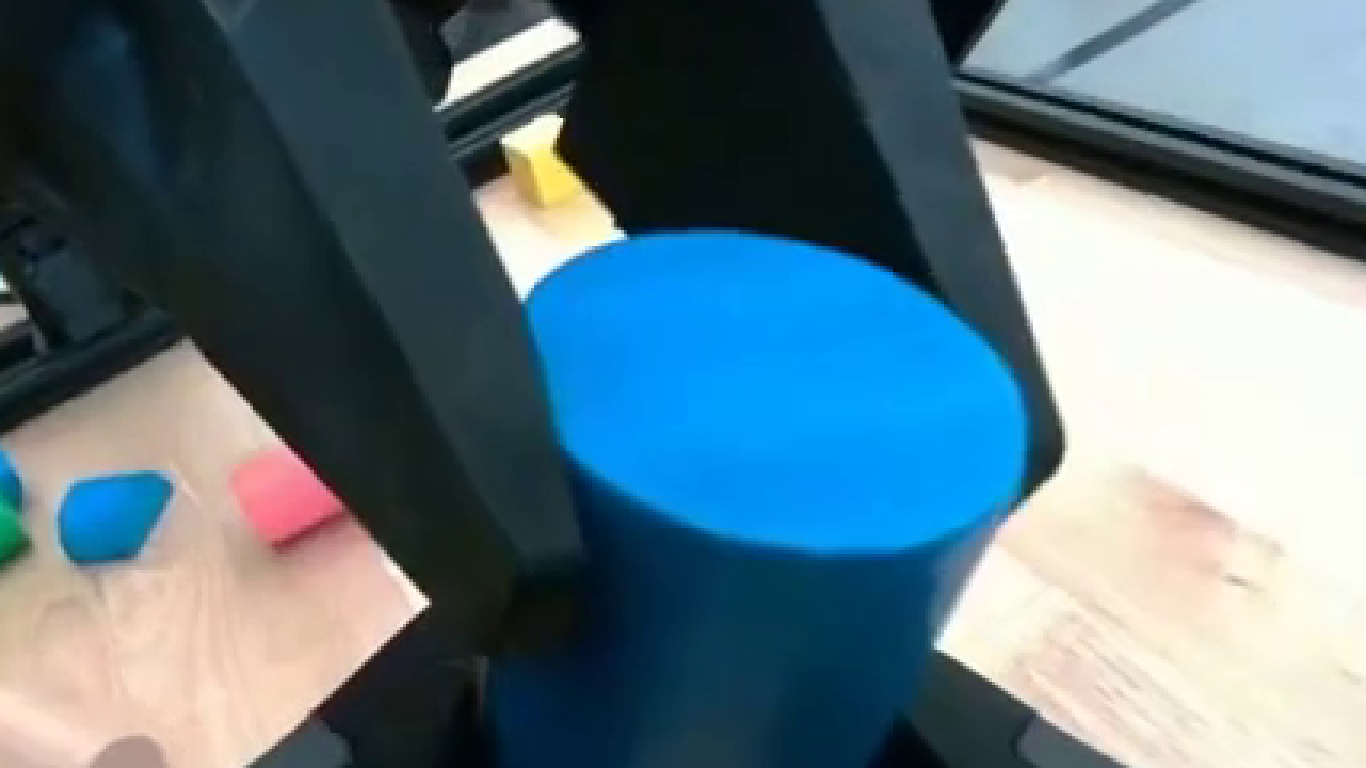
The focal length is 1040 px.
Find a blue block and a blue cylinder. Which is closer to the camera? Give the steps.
Blue block: pixel (110, 507), depth: about 38.7 cm
Blue cylinder: pixel (785, 404), depth: about 5.5 cm
Compare the depths: 5.5 < 38.7
Closer: blue cylinder
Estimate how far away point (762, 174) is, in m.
0.09
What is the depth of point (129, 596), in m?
0.37
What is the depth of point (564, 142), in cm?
12.3
